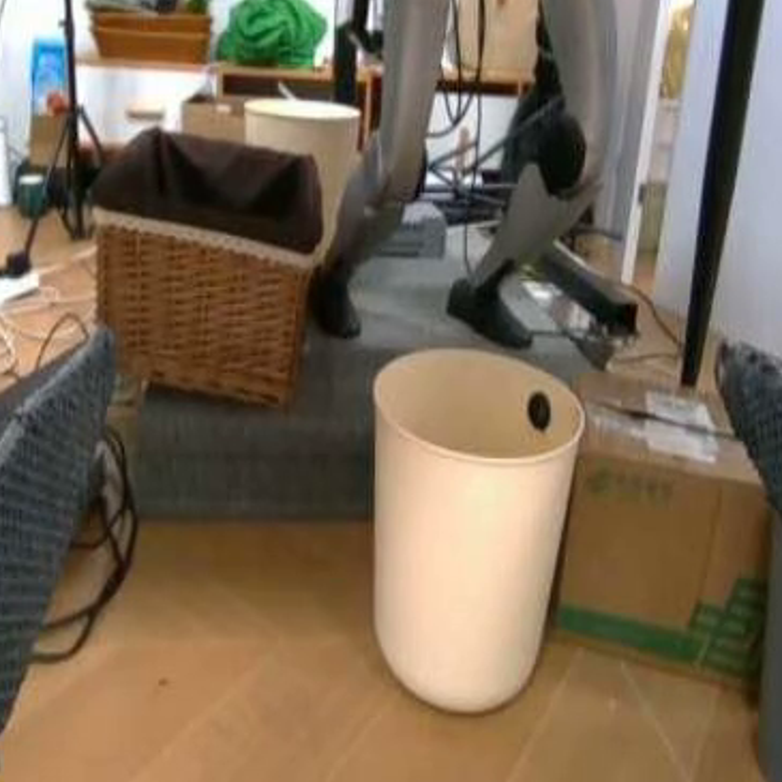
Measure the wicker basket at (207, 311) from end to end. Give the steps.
Real span: about 29.0 cm
Edges: (99, 291), (303, 330)
Span in the image = sqrt((303 - 99)^2 + (330 - 291)^2) = 208 px
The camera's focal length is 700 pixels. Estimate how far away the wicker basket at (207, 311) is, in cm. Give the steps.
Distance from the camera = focal length * real span / span in the image = 700 * 29.0 / 208 = 97.6 cm
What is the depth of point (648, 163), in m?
2.035
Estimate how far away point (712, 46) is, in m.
1.692
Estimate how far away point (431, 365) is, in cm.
83.8
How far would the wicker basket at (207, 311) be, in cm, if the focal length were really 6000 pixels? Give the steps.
Distance from the camera = focal length * real span / span in the image = 6000 * 29.0 / 208 = 836.5 cm
